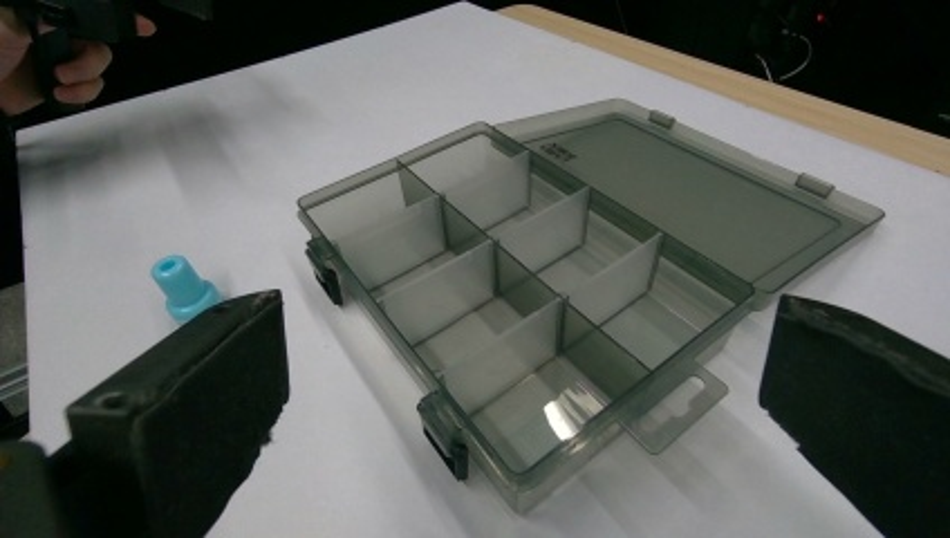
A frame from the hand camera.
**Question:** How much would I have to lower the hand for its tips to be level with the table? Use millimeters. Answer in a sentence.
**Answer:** The tips are 113 millimetres up.

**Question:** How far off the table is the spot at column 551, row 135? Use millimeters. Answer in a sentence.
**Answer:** It's 16 millimetres up.

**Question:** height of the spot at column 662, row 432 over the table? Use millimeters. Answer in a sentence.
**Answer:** Its height is 34 millimetres.

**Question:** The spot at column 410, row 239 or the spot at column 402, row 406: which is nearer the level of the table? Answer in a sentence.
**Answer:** It's the spot at column 402, row 406.

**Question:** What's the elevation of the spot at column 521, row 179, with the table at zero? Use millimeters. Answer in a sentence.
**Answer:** Its height is 25 millimetres.

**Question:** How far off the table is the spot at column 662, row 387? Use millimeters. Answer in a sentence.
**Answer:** It's 34 millimetres up.

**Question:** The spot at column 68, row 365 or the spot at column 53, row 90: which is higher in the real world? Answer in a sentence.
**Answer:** It's the spot at column 53, row 90.

